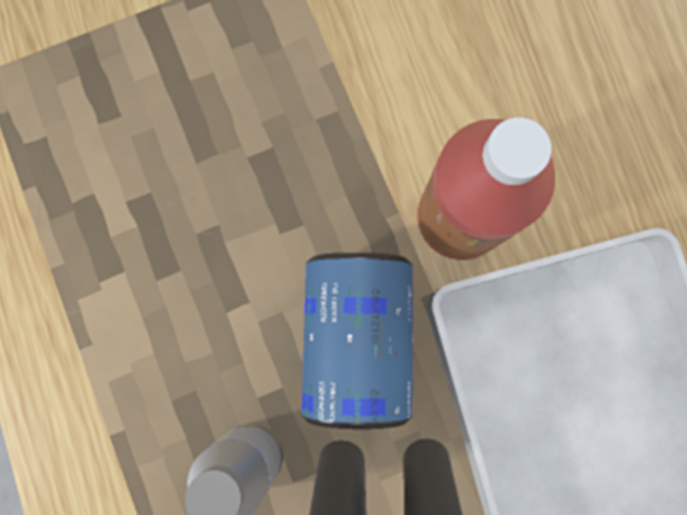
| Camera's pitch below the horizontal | 82° |
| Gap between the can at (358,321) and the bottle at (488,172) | 24 millimetres |
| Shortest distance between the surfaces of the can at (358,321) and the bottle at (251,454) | 30 millimetres |
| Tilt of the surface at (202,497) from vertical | 90° |
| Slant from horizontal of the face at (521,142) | 0° |
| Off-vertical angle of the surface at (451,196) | 31° |
